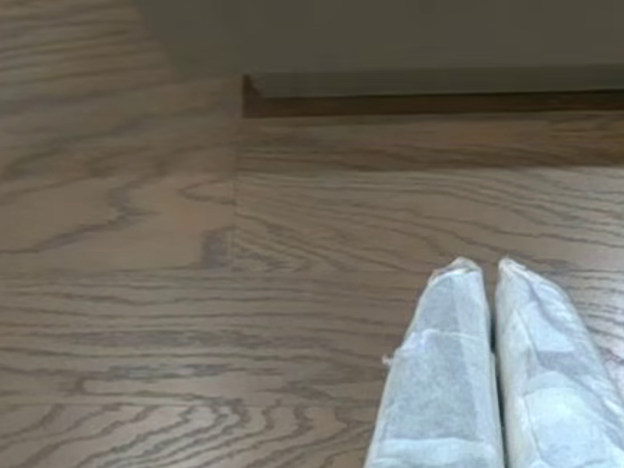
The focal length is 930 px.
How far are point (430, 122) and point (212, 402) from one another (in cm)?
34.1

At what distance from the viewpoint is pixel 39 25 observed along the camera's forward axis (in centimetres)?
102.0

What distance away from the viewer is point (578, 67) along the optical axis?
82.6 cm

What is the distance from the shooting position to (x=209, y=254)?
90.9cm

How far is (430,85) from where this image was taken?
87.8 centimetres

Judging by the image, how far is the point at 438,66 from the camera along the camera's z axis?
0.841m

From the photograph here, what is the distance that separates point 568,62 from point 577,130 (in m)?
0.093

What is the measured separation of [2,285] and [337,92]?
14.72 inches

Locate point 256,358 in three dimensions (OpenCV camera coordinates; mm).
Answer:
(-49, 117, 869)

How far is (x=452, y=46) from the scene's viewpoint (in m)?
0.804

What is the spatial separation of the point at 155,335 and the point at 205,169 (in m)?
0.171

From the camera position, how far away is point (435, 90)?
88.6 cm

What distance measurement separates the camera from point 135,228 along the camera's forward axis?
0.930 m

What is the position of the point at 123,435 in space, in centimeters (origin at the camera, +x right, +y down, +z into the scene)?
(-17.2, 18.8, 86.5)

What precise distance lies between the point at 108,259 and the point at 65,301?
0.186 feet

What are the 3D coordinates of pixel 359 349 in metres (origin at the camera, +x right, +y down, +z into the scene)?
(0.046, 0.108, 0.856)

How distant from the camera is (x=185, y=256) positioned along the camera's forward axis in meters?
0.912
